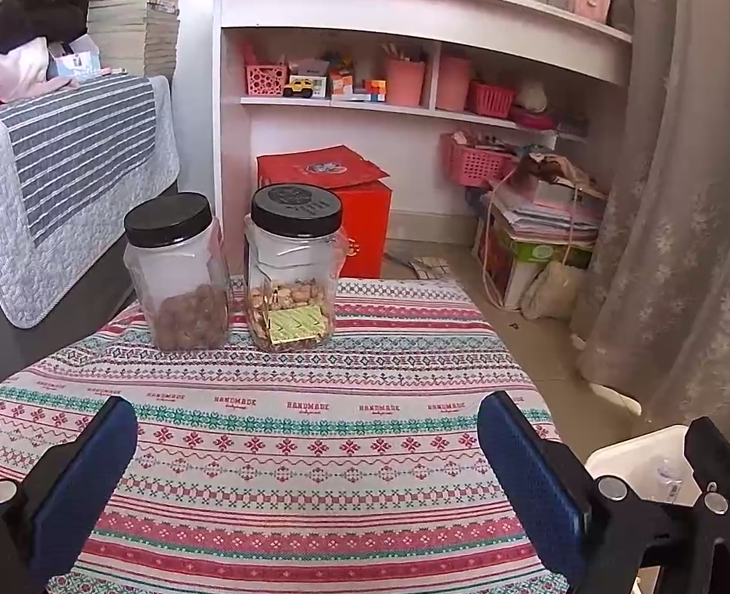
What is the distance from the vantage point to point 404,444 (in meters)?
0.386

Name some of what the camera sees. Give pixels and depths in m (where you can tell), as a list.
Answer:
- patterned tablecloth [289,518]: 0.306 m
- red box [351,212]

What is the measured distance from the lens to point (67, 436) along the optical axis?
1.042ft

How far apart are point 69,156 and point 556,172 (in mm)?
1023

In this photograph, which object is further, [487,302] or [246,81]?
[487,302]

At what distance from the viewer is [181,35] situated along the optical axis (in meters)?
0.944

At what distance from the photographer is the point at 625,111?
83.4cm

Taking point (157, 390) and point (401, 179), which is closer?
point (157, 390)

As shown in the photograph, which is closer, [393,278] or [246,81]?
[246,81]

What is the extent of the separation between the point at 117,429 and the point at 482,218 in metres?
1.198

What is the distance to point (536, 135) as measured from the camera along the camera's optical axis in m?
1.200

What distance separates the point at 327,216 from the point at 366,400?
18.7 cm

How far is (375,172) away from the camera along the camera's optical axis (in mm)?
964

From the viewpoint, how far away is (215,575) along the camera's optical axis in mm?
251

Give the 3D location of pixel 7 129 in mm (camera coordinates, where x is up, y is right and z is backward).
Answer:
(229, -476, -395)

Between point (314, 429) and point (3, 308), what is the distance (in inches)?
18.07

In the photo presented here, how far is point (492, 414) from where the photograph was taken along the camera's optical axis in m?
0.106

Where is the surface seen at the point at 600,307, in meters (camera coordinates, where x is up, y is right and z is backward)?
(-0.029, 0.551, -0.890)
